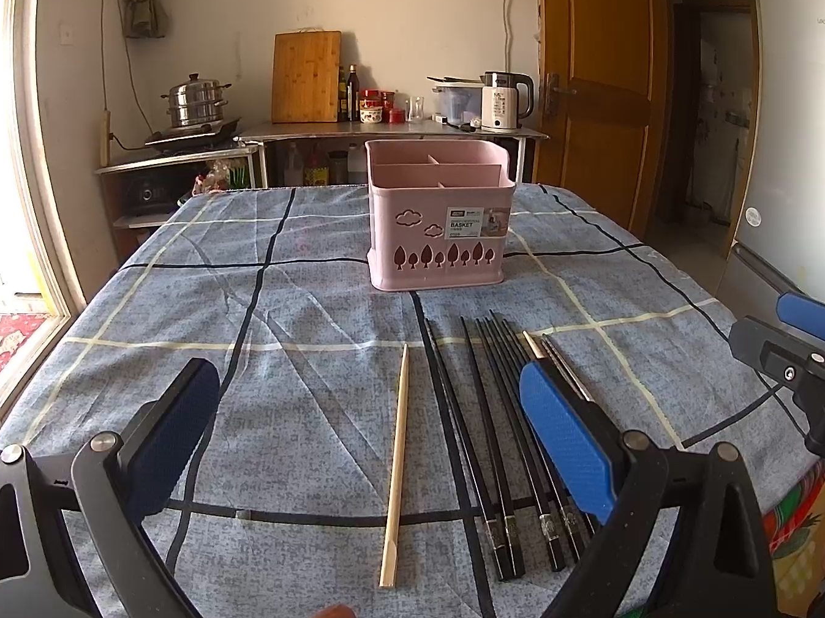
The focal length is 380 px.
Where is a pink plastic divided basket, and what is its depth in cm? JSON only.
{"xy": [438, 197], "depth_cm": 35.1}
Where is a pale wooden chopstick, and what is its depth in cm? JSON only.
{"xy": [400, 426], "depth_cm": 23.0}
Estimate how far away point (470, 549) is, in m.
0.149
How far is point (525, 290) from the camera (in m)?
0.374
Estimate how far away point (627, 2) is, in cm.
113.1
